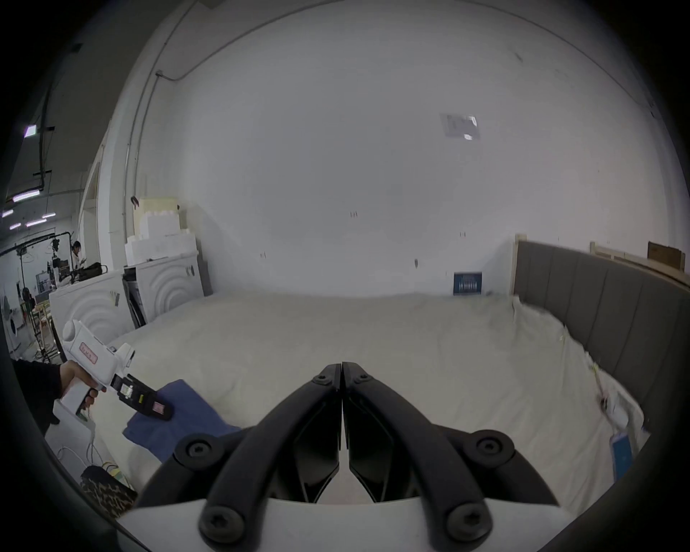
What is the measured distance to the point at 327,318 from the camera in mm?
876

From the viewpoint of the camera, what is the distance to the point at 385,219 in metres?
1.09

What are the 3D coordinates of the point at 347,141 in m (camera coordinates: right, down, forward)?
(0.011, -0.792, 1.026)

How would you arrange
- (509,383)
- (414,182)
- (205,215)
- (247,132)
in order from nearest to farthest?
(509,383)
(414,182)
(247,132)
(205,215)

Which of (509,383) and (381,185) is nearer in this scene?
(509,383)

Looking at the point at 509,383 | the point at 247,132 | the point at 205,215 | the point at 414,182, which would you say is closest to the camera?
the point at 509,383

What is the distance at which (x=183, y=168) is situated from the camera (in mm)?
1357

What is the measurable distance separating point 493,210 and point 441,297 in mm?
596

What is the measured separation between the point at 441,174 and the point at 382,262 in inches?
23.99

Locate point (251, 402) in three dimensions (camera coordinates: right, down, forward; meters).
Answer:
(-0.229, 0.307, 0.404)

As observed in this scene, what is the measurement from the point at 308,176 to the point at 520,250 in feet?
4.19

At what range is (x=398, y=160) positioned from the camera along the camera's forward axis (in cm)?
99.4

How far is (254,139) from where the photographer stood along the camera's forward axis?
114.6 cm

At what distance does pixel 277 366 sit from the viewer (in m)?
0.55

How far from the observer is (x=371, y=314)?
88.0 centimetres

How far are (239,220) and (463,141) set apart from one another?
1.54 meters

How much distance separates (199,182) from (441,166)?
1.83m

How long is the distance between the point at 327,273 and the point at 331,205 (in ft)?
1.34

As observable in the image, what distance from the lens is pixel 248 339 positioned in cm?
70.0

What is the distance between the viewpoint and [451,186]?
958 millimetres

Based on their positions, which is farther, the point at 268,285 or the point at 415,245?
the point at 268,285

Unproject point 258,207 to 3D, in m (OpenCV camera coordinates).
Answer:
(-0.589, -0.466, 1.257)

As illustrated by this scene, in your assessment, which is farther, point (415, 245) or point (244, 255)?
point (244, 255)
